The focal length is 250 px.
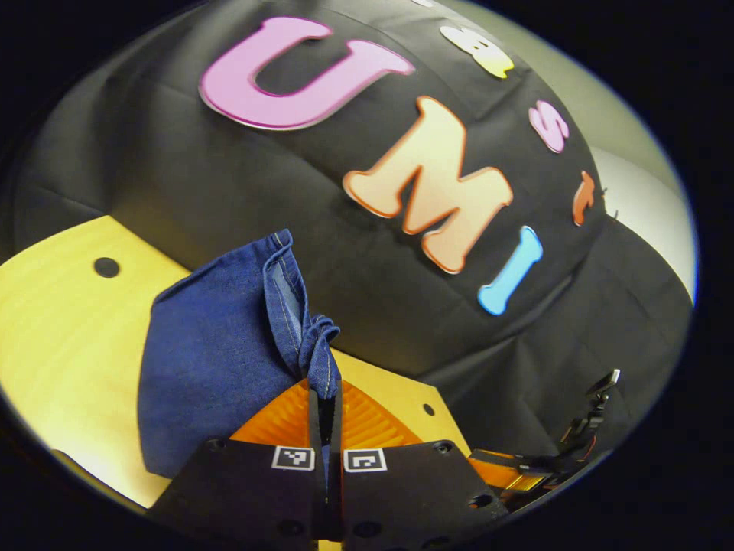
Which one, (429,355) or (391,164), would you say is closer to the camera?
(391,164)

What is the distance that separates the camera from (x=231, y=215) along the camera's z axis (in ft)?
1.181

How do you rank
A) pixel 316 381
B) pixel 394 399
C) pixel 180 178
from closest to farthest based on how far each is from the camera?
pixel 316 381, pixel 180 178, pixel 394 399

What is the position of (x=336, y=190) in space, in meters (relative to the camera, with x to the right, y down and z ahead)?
(-0.046, -0.157, 0.372)

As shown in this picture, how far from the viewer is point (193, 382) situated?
0.110 metres

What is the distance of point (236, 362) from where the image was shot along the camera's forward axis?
0.128 meters

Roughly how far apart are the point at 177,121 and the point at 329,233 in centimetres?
37.4

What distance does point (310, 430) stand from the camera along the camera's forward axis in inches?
2.99

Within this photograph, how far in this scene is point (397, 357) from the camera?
2.019 feet

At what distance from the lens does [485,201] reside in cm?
42.1

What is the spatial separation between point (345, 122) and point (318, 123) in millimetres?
43

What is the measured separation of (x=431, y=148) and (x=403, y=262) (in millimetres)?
244

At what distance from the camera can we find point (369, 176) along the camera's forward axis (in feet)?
1.207

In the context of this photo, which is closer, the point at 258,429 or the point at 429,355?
the point at 258,429

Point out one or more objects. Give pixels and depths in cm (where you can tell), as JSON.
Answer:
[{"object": "jeans", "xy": [217, 360], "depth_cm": 12.5}, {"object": "wooden counter", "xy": [64, 329]}]

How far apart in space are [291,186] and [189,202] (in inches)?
7.55

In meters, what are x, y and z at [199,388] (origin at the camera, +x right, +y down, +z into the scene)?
(-0.099, 0.079, 0.108)

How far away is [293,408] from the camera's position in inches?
3.64
